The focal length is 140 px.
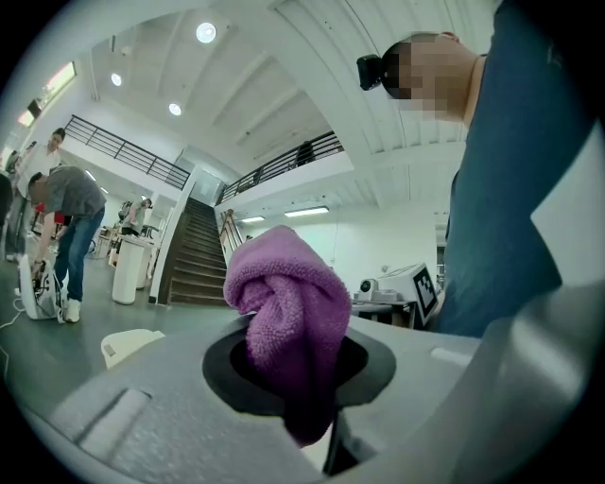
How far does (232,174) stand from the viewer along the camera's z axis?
6.001 metres

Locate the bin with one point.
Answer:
(129,345)

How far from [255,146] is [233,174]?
1.680 meters

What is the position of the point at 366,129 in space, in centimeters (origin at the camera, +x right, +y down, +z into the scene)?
(77.2, -130.0, 136.3)

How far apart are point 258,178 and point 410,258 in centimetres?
419.9

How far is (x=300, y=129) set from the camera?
4601mm

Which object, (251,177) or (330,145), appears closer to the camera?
(330,145)

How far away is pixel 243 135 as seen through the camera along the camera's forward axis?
517.4cm

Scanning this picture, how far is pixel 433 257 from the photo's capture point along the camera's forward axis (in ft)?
5.871

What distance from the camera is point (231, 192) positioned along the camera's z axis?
16.411 feet

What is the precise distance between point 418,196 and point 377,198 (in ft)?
2.585

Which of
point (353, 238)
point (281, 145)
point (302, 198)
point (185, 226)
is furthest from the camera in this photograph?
point (281, 145)

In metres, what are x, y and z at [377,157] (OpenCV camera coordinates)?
(1.041, -1.120, 1.655)

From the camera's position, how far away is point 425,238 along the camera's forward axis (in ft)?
6.378

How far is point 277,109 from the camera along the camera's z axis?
391.4 cm

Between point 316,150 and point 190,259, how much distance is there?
3362 millimetres

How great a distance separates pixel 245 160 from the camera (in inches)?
239.16
